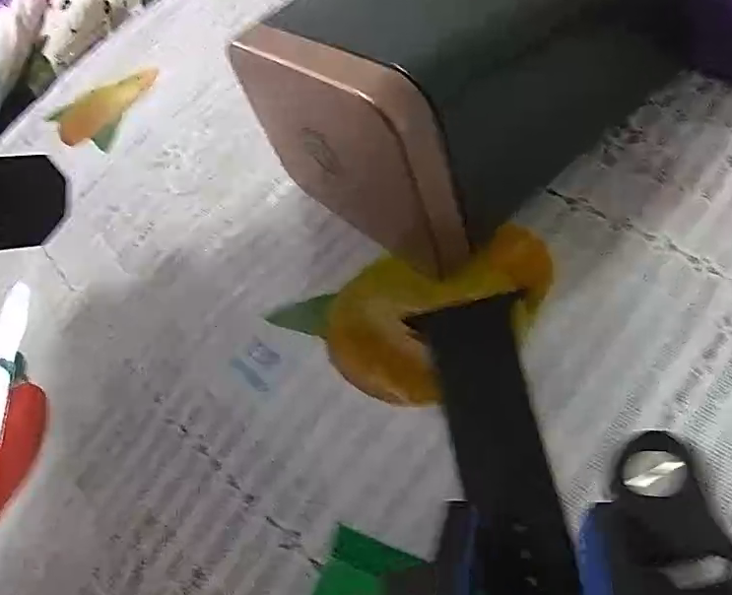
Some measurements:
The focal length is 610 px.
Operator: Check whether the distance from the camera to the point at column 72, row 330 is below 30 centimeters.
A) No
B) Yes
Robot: B)
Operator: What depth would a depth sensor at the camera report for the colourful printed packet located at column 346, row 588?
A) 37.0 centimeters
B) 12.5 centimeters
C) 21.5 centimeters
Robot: B)
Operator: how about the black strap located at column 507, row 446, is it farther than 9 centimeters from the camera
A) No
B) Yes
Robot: B)
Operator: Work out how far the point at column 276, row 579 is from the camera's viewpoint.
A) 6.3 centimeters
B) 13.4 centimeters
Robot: B)
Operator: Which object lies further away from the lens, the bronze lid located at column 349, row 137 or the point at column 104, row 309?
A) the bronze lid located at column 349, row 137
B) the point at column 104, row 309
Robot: B)
